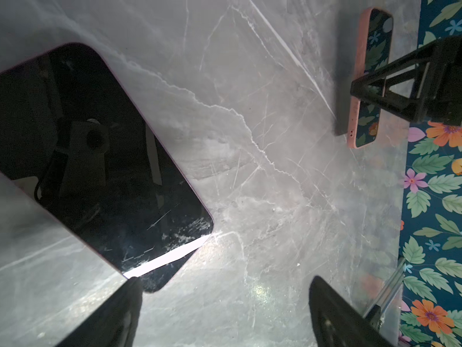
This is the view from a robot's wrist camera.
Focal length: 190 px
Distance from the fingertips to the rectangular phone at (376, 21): 12.5 inches.
